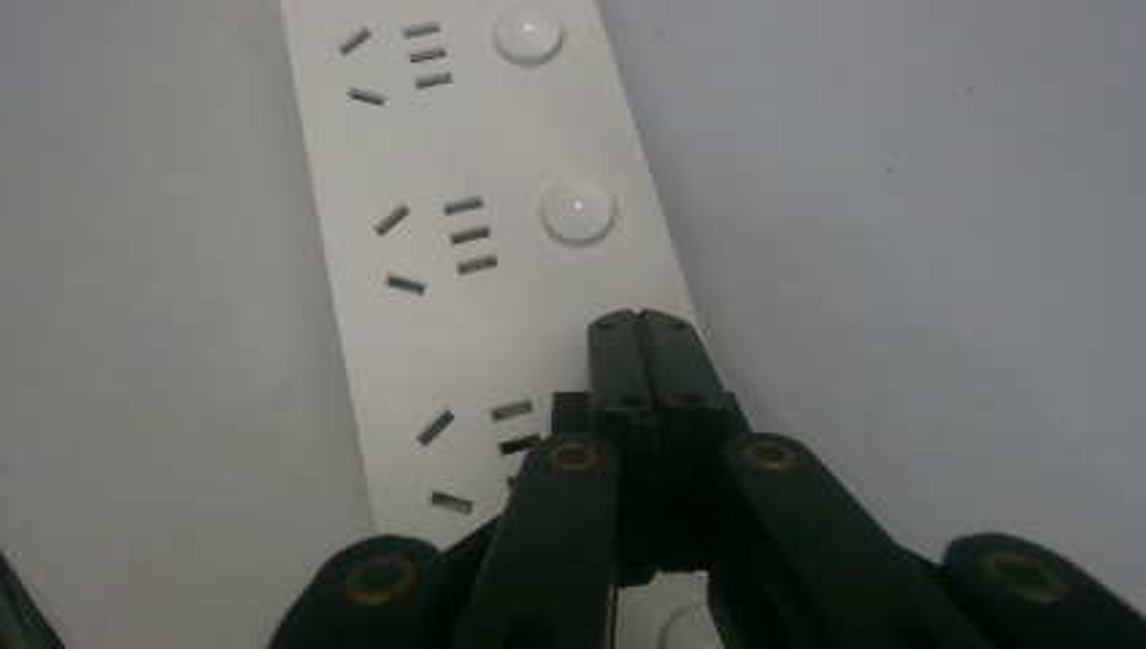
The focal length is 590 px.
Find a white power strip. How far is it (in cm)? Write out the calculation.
Pixel: (495, 233)
Opposite edges: (330, 279), (663, 219)
Span in pixels = √((663 − 330)² + (279 − 219)²) = 338 px
True span ≈ 6.6 cm
Depth = focal length × true span ÷ span in pixels = 590 × 6.6 ÷ 338 = 11.5 cm
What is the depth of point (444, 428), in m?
0.107
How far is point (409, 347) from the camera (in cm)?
11.0
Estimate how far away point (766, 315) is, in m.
0.148
